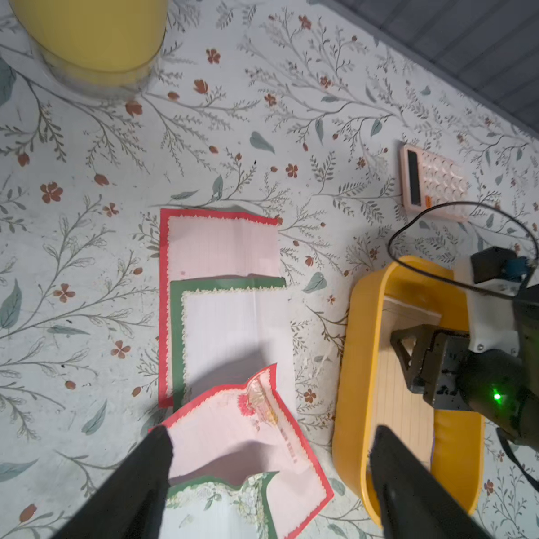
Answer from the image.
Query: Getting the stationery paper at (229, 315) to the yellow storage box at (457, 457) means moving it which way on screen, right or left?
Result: right
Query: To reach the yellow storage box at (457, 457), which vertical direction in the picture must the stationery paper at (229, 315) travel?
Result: down
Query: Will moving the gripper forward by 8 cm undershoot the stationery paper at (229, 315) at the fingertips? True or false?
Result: true
